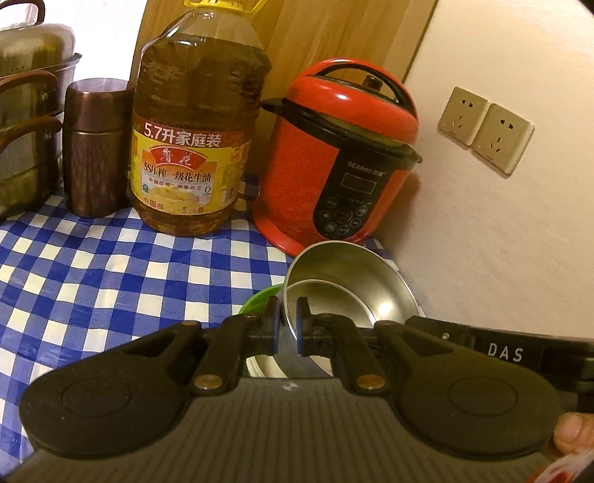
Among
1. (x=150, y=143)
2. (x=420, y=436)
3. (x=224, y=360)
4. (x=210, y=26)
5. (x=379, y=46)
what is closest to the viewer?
(x=420, y=436)

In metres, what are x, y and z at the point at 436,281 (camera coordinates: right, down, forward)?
(0.242, 0.076, 0.410)

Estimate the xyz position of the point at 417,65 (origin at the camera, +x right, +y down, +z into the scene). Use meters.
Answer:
(0.265, -0.353, 0.452)

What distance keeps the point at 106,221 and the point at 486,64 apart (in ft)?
2.147

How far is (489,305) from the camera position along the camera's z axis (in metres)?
0.310

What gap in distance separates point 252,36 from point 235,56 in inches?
2.01

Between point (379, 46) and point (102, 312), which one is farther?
point (379, 46)

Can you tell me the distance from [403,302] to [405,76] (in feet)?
1.670

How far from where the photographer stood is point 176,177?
0.310m

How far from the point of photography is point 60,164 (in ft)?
1.111

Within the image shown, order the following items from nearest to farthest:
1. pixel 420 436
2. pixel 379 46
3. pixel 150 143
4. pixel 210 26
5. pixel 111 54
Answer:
1. pixel 420 436
2. pixel 210 26
3. pixel 150 143
4. pixel 111 54
5. pixel 379 46

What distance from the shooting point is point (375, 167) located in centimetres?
31.7

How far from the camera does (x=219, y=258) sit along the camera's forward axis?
0.371 m

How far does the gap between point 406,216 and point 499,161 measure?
0.214 meters

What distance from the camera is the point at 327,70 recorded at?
1.155 ft

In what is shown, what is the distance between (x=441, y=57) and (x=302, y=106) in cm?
33.3

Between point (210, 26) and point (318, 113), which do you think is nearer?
point (210, 26)

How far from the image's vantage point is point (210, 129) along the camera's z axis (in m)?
0.288

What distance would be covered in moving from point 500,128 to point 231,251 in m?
0.439

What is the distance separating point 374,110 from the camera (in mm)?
301

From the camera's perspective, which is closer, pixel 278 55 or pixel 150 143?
pixel 150 143

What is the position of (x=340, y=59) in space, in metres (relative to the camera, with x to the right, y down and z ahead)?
(0.072, -0.255, 0.339)

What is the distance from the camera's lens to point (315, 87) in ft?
1.025
